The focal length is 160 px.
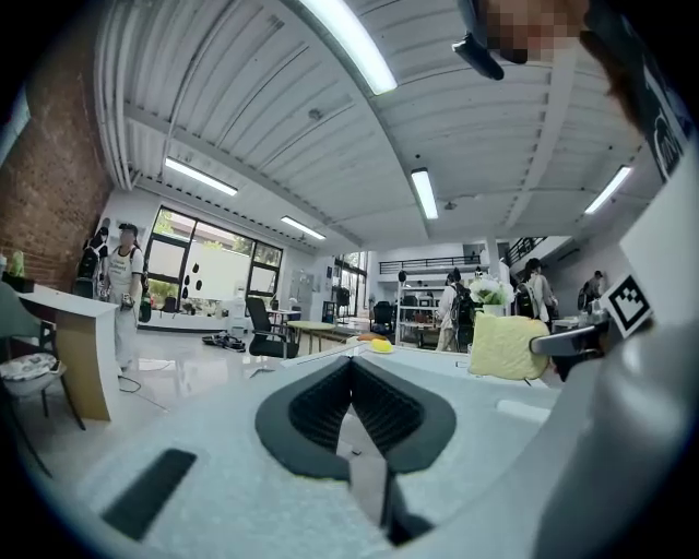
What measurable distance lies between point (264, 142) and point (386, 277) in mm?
4853

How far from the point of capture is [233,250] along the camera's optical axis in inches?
146.25

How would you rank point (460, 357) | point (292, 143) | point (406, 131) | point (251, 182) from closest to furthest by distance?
point (460, 357), point (406, 131), point (292, 143), point (251, 182)

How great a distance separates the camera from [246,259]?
13.176 feet

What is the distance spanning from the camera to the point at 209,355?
199.3 centimetres

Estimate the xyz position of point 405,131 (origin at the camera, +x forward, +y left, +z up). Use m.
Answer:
(1.447, -0.650, 1.617)

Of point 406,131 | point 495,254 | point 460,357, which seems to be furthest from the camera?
point 495,254

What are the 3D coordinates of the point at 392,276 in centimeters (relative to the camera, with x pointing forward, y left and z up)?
(537.2, -148.9, -5.9)

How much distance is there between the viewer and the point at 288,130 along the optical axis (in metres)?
1.504

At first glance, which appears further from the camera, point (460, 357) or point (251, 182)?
point (251, 182)

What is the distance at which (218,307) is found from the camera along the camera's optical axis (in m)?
3.309

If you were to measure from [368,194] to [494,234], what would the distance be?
2941 millimetres

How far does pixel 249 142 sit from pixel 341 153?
1.231 metres

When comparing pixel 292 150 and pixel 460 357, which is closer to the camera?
pixel 460 357

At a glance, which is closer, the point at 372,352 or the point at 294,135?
the point at 372,352

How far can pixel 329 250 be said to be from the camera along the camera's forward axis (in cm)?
498.2

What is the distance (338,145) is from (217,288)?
397.7 centimetres

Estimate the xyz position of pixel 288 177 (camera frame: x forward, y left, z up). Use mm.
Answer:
(2339, 947, 1571)

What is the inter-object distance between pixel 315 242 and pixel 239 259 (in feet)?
7.215

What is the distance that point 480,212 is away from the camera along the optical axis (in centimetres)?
260.8

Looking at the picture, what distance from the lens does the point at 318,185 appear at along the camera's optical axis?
2518mm

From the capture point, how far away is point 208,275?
10.584 ft

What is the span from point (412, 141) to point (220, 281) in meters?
4.668
